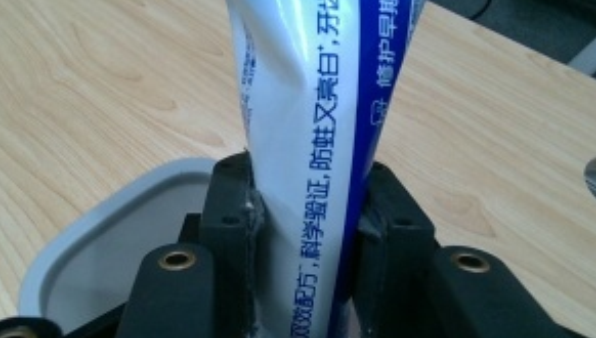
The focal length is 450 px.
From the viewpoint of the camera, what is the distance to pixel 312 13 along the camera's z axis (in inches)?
2.78

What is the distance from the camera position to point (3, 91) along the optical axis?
30.9 centimetres

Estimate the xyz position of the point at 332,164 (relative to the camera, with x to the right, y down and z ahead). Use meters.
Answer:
(0.006, -0.001, 0.077)

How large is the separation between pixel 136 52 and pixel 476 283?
32.9 cm

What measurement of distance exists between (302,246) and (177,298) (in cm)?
2.6

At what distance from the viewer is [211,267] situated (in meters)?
0.070

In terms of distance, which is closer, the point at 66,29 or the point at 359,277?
the point at 359,277

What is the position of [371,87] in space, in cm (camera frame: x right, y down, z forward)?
(1.2, -1.3, 7.4)

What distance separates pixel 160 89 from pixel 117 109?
34 mm

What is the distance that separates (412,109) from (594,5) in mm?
1557

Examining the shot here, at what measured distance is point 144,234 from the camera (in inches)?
5.59

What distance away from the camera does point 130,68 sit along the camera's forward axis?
0.328 m

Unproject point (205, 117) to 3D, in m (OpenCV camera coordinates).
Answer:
(-0.064, -0.035, 0.305)

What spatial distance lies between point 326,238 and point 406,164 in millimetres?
221

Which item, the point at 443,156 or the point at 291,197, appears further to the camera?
the point at 443,156

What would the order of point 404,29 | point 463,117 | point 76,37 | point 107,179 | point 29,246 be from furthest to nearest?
point 76,37, point 463,117, point 107,179, point 29,246, point 404,29

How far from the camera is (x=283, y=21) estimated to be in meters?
0.072

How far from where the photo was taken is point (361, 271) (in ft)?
0.275

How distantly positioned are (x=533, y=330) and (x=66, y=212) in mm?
260

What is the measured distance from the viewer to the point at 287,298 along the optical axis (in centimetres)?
8.3

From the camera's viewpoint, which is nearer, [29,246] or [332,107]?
[332,107]

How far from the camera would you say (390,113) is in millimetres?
318

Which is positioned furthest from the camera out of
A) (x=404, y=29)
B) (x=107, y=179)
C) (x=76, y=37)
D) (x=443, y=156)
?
(x=76, y=37)
